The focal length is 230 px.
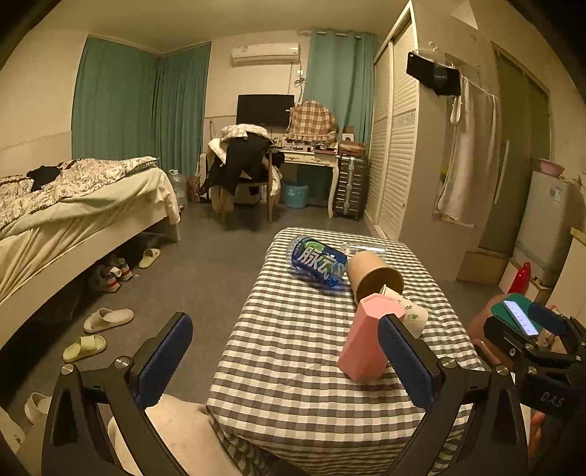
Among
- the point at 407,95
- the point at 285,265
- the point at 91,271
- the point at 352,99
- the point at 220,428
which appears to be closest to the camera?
the point at 220,428

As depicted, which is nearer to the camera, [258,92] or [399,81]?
[399,81]

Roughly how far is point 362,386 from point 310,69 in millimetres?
3063

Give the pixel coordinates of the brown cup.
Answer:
(373,272)

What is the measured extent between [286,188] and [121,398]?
2.682 m

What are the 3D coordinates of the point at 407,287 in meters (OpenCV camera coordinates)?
(0.250, 0.076, 0.405)

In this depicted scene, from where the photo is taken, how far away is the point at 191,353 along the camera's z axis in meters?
0.776

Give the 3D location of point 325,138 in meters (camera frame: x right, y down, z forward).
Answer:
(0.468, -1.272, 2.320)

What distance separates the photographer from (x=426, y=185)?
3.707 ft

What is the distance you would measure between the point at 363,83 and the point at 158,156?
3136 millimetres

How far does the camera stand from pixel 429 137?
100.1 centimetres

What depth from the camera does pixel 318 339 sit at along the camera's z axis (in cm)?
29.0

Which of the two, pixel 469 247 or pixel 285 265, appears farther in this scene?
pixel 469 247

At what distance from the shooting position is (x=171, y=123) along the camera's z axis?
2.730 meters

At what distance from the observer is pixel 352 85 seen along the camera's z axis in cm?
210.0

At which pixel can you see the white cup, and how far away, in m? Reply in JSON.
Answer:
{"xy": [414, 314], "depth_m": 0.262}

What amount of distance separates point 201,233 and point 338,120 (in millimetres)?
2016

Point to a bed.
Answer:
[73,205]

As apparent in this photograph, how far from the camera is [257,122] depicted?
2.483m

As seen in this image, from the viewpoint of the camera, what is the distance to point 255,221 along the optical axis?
2.173 m

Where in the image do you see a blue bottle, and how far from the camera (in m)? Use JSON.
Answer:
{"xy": [318, 261], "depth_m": 0.393}
